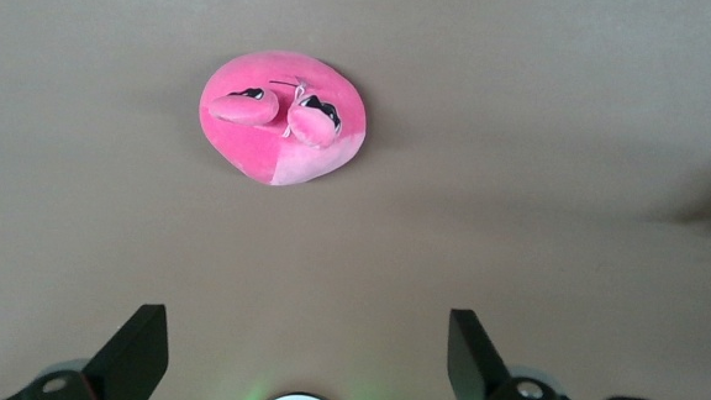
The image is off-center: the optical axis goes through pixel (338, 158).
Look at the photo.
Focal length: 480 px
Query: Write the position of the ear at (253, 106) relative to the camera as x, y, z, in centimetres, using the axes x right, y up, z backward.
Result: (-7.4, 4.5, -41.9)
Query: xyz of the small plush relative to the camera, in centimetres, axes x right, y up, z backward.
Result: (-5.5, 4.1, -45.8)
